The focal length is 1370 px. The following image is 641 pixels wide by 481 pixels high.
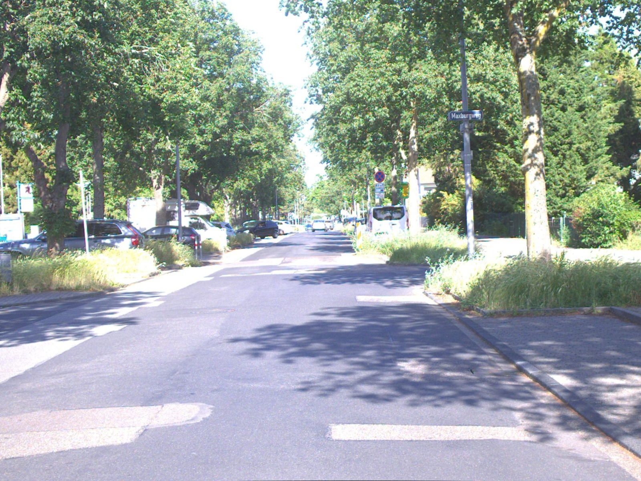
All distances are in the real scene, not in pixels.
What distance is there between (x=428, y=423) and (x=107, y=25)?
25695 millimetres

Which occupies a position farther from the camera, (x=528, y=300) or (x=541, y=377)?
(x=528, y=300)

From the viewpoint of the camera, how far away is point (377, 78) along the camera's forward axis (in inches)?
1953

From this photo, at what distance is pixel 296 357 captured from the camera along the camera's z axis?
586 inches

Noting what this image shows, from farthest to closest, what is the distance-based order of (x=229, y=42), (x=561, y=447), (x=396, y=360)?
(x=229, y=42)
(x=396, y=360)
(x=561, y=447)

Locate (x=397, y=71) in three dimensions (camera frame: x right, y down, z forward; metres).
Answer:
(2.80, -6.07, 49.60)

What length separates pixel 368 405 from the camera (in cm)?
1125

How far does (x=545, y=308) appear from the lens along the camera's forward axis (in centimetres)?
1969

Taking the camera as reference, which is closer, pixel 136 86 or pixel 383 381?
pixel 383 381

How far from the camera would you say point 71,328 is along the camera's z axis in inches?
801

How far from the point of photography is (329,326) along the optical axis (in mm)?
18861

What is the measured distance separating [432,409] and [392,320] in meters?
8.99

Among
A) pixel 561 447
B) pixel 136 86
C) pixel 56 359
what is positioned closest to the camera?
pixel 561 447

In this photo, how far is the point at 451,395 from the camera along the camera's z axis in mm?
11882

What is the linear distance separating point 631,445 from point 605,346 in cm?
641

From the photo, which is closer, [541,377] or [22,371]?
[541,377]

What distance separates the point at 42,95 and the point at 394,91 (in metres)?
17.4

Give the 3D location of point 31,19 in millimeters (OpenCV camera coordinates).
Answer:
(-6954, -5284, 33072)

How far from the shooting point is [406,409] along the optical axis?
1112 centimetres

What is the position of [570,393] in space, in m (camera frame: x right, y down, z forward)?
(2.14, 1.29, 11.70)

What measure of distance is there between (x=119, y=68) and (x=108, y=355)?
26.6m

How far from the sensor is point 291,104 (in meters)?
67.0

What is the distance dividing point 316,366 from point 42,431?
13.4 feet
